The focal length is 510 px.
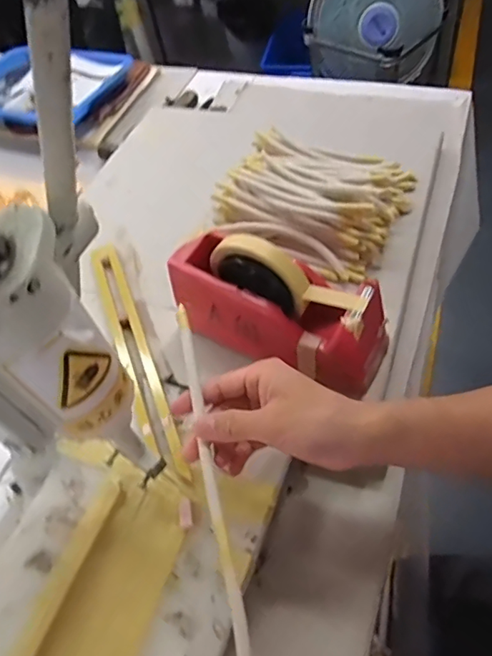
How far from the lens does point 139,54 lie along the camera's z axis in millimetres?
2032

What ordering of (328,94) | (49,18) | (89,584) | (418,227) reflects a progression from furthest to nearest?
(328,94), (418,227), (89,584), (49,18)

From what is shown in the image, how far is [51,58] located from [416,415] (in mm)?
323

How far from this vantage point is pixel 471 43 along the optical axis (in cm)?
218.9

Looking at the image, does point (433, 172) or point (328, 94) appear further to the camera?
point (328, 94)

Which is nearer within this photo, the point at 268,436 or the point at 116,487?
the point at 268,436

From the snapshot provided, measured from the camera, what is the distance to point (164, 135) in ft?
2.47

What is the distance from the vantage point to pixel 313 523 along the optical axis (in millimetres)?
473

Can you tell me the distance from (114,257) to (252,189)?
181mm

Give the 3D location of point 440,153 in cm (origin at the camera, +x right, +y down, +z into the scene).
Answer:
(25.7, -22.9, 65.1)

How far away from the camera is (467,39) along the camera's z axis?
2.17m

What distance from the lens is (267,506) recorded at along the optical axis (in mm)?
427

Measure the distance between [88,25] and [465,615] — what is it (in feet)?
7.33

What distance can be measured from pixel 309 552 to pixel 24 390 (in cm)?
29.7

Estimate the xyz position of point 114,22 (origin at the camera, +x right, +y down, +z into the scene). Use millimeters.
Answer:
(-500, -1166, 1963)

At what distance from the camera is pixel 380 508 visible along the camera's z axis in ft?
1.54

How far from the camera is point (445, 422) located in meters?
0.39

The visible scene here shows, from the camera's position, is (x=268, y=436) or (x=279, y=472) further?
(x=279, y=472)

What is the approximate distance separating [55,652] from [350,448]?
0.856ft

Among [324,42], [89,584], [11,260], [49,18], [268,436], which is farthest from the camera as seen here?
[324,42]

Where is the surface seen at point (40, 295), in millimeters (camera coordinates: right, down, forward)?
(-95, -16, 247)

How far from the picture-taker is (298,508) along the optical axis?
0.48 metres

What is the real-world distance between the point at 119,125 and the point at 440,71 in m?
1.28
